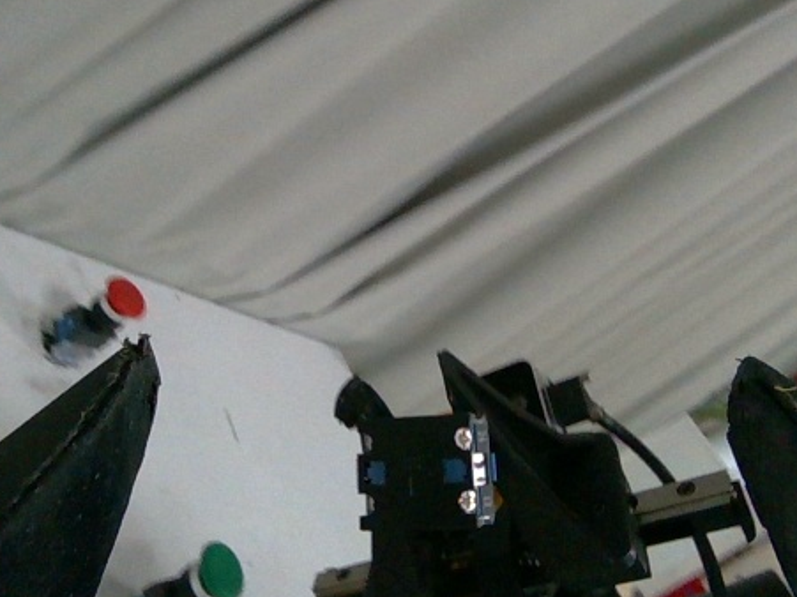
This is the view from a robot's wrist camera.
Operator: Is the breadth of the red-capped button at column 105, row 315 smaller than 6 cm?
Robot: Yep
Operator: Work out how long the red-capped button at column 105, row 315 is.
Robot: 8.2 cm
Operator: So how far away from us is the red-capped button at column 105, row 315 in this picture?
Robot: 53.7 cm
